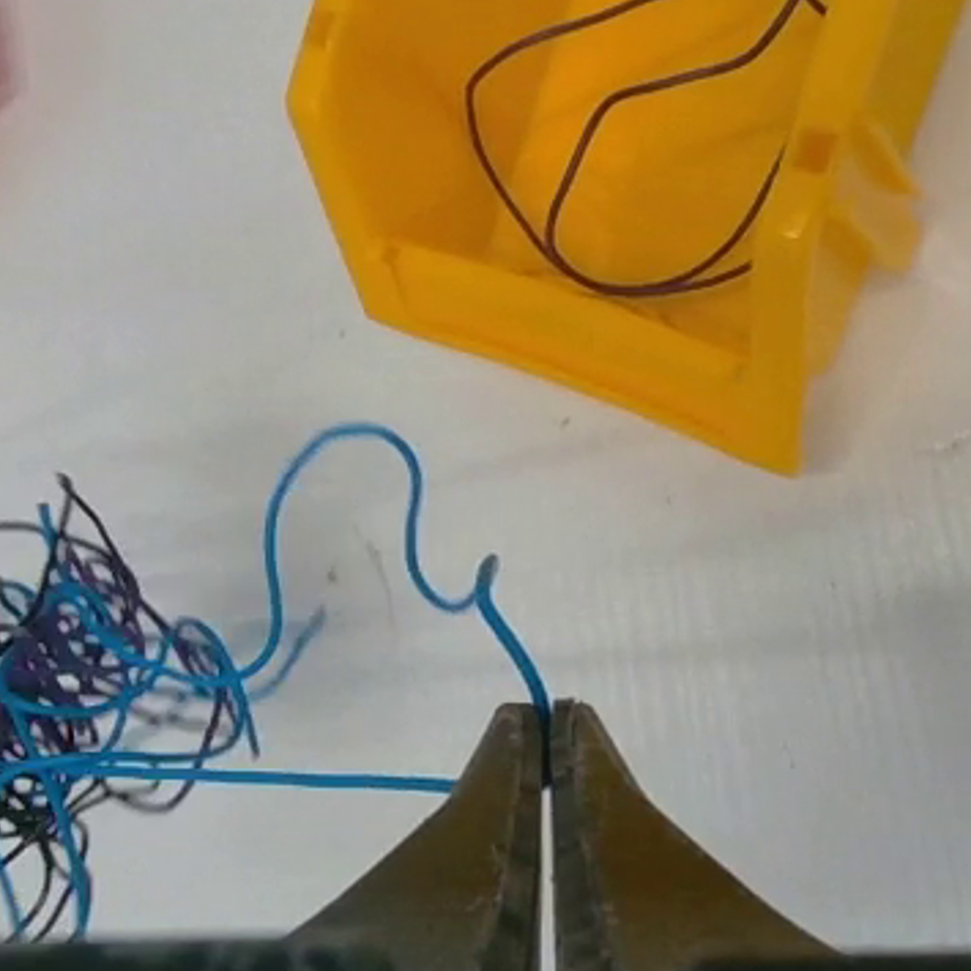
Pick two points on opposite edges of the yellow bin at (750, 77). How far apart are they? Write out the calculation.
True size ≈ 13.1 cm
Edges: (301, 51), (915, 201)
Apparent size = sqrt((915 - 301)^2 + (201 - 51)^2) = 632 px
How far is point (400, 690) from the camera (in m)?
0.34
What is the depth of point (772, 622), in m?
0.29
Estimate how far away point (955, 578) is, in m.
0.27
